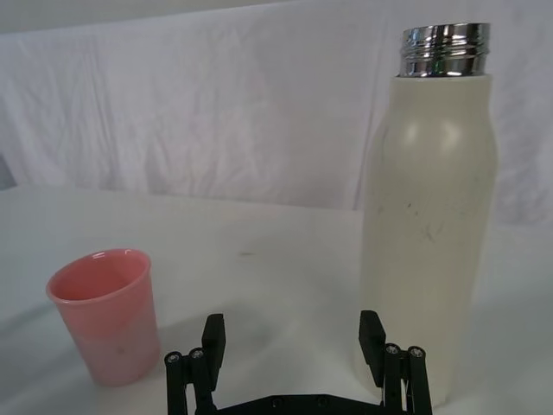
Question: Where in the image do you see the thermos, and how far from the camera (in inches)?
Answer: <430, 215>, 6.6 in

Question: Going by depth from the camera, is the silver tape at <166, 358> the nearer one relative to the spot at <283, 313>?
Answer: not found

